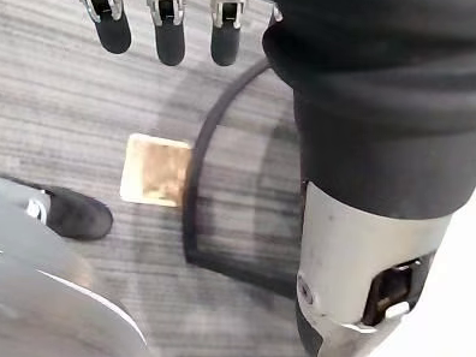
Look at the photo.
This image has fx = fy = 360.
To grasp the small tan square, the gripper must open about 9.2 cm.
